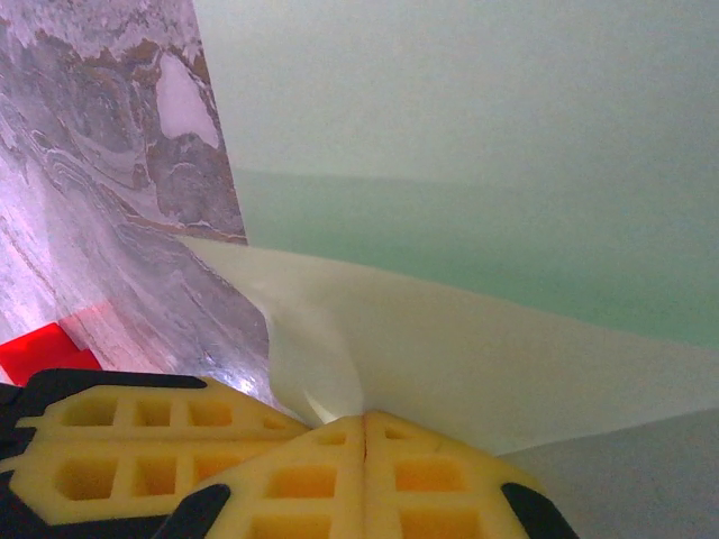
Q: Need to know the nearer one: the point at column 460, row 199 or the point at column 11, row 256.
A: The point at column 460, row 199, it seems.
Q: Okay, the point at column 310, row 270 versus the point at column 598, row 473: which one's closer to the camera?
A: The point at column 598, row 473, I think.
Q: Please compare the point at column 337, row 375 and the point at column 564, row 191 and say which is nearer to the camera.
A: The point at column 564, row 191 is nearer the lens.
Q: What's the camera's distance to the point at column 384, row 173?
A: That's 67 millimeters.
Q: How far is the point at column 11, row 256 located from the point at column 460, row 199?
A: approx 298 millimeters
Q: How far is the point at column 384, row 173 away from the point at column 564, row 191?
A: Best guess: 26 millimeters.
